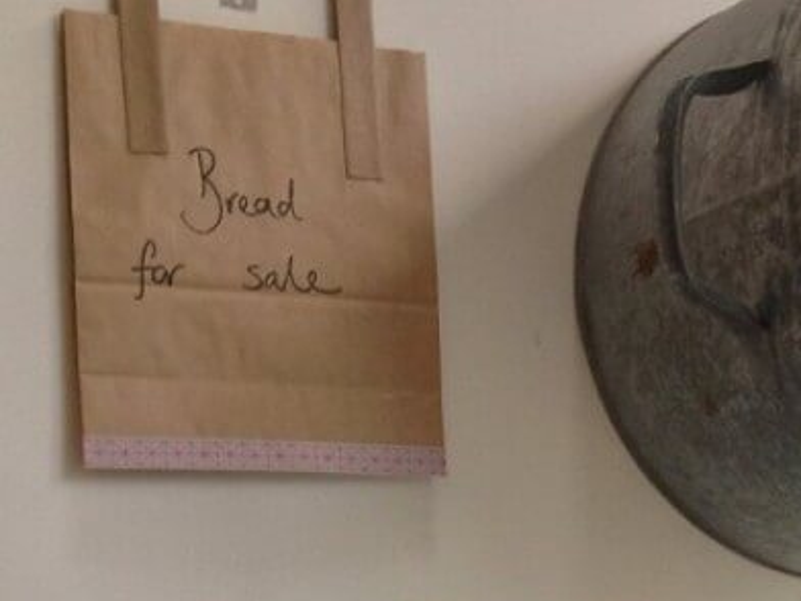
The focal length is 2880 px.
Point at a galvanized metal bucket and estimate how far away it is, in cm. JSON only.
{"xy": [775, 232], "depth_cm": 117.4}
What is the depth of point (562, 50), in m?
1.34
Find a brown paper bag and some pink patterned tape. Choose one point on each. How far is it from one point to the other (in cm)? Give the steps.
Brown paper bag: pixel (252, 229), depth ≈ 126.2 cm
Pink patterned tape: pixel (260, 456), depth ≈ 126.9 cm
Difference in the image plane ≈ 9.9 cm
Depth difference = 126.9 − 126.2 = 0.7 cm
Straight-line distance = √(difference in the image plane² + depth difference²) = √(9.9² + 0.7²) = 9.9 cm
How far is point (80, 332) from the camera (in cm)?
123.1
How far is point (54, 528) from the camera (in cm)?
123.7
